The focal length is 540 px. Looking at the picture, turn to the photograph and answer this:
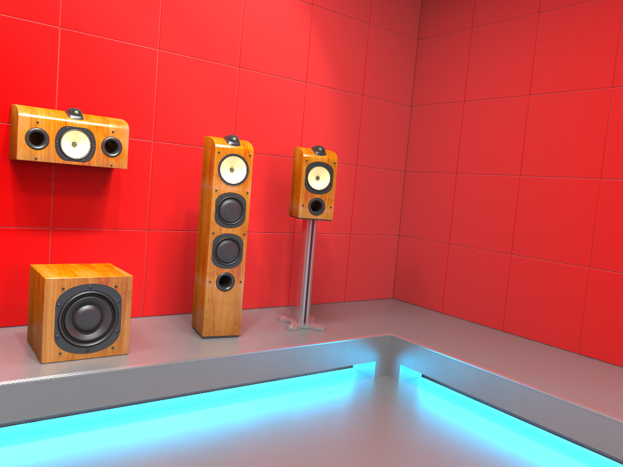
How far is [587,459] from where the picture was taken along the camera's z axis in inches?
92.4

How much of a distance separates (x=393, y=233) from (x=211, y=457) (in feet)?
8.22

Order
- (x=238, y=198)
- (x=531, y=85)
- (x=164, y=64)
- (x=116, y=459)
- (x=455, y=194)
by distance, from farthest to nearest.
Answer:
(x=455, y=194), (x=531, y=85), (x=164, y=64), (x=238, y=198), (x=116, y=459)

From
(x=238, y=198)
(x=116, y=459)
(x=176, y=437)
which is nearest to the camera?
(x=116, y=459)

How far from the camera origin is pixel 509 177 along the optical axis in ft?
11.4

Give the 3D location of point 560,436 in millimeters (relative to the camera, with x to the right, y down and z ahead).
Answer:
(1171, 958, 2562)

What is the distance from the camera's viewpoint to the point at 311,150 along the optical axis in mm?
3083

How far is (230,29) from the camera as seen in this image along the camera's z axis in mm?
3220

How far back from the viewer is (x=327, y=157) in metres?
3.06

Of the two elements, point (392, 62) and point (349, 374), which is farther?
point (392, 62)

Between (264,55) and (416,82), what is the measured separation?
4.37 ft

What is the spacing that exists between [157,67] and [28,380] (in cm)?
176

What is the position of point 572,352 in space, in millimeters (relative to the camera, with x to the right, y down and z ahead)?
(1500, 685, 3125)

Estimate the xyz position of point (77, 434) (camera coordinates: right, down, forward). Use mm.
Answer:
(-941, 811, 2190)

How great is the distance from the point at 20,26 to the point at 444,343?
8.94 ft

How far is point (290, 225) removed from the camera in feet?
11.9

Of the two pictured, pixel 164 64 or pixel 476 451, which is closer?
pixel 476 451

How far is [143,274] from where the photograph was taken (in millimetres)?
3084

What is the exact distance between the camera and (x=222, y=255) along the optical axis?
2.77 meters

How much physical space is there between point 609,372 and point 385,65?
2.48m

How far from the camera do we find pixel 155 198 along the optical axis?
307cm

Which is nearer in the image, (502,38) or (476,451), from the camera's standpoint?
(476,451)

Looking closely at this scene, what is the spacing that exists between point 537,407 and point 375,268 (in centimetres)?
186
